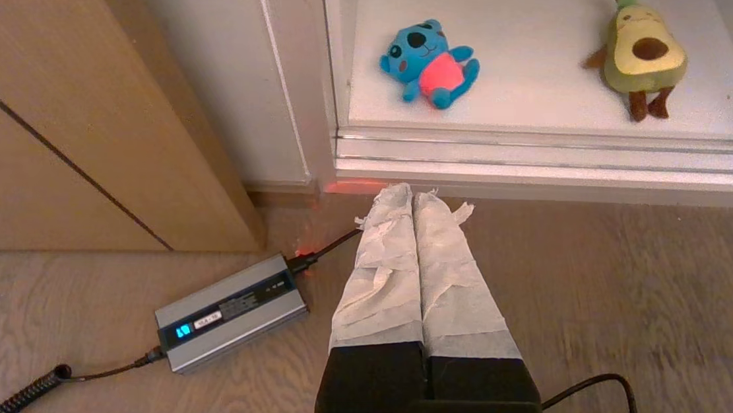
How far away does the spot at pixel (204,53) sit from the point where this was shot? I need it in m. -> Around 0.503 metres.
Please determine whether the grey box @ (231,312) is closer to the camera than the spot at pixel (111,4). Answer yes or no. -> No.
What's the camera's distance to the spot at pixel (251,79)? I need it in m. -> Around 0.545 metres.
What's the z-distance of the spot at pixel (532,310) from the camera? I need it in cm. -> Around 72.9 centimetres.
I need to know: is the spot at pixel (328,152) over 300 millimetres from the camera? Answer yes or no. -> Yes.
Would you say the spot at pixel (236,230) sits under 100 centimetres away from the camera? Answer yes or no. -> Yes.
